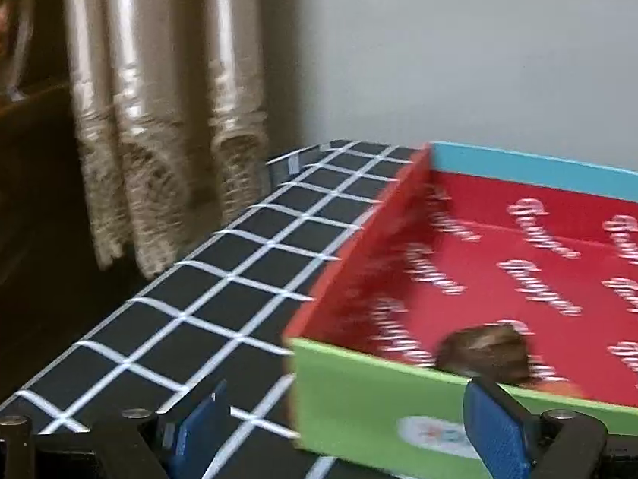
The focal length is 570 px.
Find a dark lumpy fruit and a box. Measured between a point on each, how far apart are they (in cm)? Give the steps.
Dark lumpy fruit: at (494, 351), depth ≈ 23.0 cm
Box: at (586, 255), depth ≈ 36.1 cm
Offset in the image plane ≈ 10.8 cm
Depth offset = 36.1 − 23.0 = 13.1 cm
Total distance = √(offset in the image plane² + depth offset²) = √(10.8² + 13.1²) = 17.0 cm
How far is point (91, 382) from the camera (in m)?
0.254
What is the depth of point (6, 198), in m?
0.599
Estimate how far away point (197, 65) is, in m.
0.562
